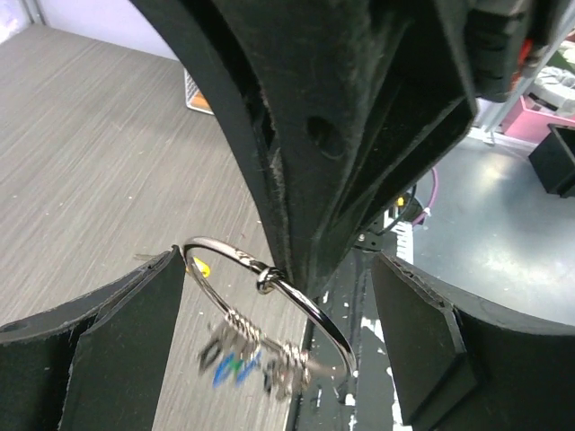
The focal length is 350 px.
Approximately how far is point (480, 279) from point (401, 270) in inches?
18.67

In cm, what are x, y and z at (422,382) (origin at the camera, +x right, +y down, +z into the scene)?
(3.8, 4.7, 9.8)

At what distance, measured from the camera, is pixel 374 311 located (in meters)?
0.459

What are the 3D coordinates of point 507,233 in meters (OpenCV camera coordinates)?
(0.362, 0.027, 0.579)

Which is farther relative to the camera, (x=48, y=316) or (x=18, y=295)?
(x=18, y=295)

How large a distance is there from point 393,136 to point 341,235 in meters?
0.035

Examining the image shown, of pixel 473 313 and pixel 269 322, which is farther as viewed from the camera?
pixel 269 322

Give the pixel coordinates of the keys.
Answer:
(238,355)

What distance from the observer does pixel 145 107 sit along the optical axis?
2.096 ft

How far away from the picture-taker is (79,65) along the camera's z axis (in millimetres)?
688

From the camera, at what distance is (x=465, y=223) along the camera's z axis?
581 millimetres

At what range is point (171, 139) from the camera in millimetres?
599

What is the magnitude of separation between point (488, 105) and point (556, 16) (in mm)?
766

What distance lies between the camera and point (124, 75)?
687 mm

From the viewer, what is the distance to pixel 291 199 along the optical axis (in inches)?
3.34

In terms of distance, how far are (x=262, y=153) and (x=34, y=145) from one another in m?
0.617

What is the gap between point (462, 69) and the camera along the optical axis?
6.6 centimetres

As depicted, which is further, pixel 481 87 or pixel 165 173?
pixel 165 173
